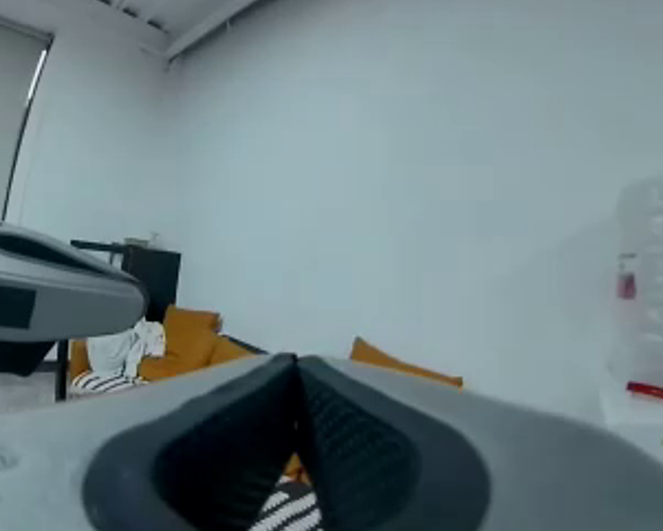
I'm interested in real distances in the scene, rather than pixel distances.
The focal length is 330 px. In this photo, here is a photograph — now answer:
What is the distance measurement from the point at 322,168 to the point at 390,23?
793mm

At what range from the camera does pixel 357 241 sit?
1.416m

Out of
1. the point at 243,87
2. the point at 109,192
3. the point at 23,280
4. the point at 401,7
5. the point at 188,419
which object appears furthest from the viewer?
the point at 109,192

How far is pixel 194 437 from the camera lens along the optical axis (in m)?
0.075

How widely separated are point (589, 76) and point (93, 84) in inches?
128.40

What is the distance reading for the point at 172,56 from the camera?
2471 millimetres

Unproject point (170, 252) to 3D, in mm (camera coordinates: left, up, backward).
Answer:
(1147, 63, -2215)

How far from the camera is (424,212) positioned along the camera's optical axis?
1247mm

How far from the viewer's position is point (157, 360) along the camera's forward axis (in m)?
1.767

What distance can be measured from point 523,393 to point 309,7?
219.2 cm

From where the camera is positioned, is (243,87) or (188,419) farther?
(243,87)

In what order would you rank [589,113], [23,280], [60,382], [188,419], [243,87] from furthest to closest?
[243,87]
[60,382]
[589,113]
[23,280]
[188,419]

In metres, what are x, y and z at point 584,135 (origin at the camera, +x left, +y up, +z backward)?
(-0.842, 0.376, -0.900)

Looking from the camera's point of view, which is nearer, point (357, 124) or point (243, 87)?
point (357, 124)

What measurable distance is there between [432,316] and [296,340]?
0.669m

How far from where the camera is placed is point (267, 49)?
182.4 cm

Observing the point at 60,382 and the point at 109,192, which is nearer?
the point at 60,382

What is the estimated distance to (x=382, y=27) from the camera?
1.331m

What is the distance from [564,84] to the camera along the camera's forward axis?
3.006 feet

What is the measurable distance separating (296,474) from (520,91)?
159.2 centimetres

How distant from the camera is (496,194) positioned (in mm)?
1088

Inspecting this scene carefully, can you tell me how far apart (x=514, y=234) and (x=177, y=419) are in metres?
1.184

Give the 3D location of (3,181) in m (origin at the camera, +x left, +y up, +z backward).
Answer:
(2.549, 0.514, -1.796)
